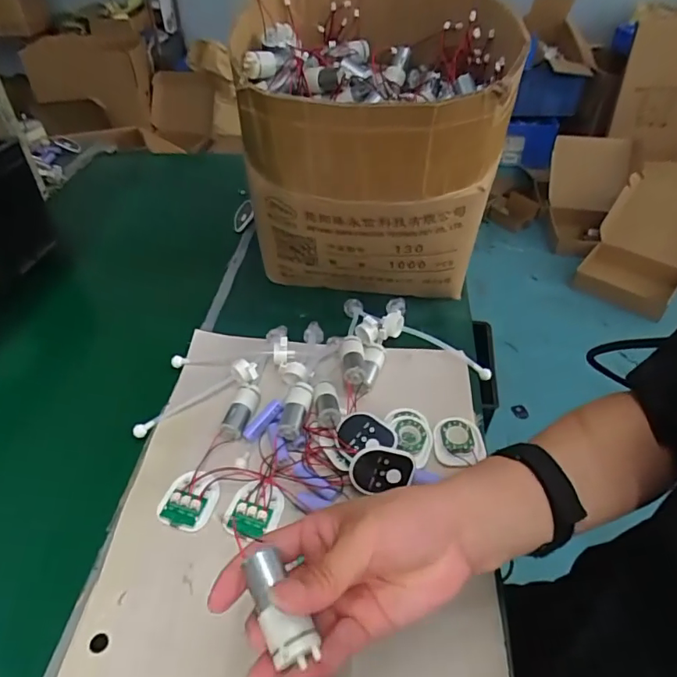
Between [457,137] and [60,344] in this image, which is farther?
[60,344]

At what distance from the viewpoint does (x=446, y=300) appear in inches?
27.43

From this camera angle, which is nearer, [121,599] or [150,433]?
[121,599]

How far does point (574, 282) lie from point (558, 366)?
627 millimetres

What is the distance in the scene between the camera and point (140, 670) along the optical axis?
0.374 meters

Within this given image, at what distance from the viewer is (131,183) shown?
1021 mm

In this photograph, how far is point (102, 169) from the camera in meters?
1.028

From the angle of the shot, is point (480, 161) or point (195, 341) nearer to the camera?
point (480, 161)

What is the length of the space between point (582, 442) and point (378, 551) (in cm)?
20.0

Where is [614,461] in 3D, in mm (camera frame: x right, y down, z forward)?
(207, 92, 382)

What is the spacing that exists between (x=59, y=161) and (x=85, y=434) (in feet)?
2.095

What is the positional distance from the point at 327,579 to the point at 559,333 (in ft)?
5.504

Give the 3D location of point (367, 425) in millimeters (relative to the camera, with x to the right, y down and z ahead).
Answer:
(29, 85, 499)

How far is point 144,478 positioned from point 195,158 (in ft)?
2.506

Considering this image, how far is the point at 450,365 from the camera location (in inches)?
23.78

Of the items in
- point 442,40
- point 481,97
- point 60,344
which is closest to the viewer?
point 481,97

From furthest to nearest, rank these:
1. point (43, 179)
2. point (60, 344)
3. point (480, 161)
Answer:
point (43, 179) → point (60, 344) → point (480, 161)

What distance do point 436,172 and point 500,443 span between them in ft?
3.993

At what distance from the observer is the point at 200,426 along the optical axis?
0.545 m

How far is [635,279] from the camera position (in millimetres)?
2058

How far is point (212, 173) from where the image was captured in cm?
101.7

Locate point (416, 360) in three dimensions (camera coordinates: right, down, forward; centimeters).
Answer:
(9.5, 2.6, 61.5)

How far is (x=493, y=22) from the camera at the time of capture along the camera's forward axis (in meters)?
0.548
